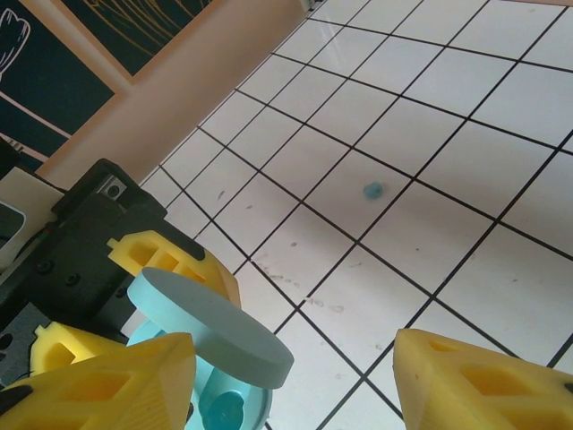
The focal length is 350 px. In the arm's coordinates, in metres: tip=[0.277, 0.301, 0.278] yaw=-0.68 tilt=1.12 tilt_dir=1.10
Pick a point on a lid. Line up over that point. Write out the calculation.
Lid: pixel (208, 324)
Spot straight below the gripper: (420, 428)
Offset right in the image ≈ -0.023 m
Offset up in the image ≈ 0.008 m
Image right, in the arm's axes = (cos(yaw), sin(yaw)) = (cos(-0.68), sin(-0.68)) = (0.778, -0.629)
Image up, in the arm's axes = (-sin(yaw), cos(yaw)) = (0.629, 0.778)
Move = offset right × image right + offset up × image up = -0.023 × (0.778, -0.629) + 0.008 × (0.629, 0.778) = (-0.013, 0.021) m
Target = tip + move = (0.277, 0.301) + (-0.013, 0.021) = (0.264, 0.322) m
Distance to move = √((-0.013)² + 0.021²) = 0.025 m
Lined up before the move (within 0.02 m)? 0.025 ≥ 0.02, so no
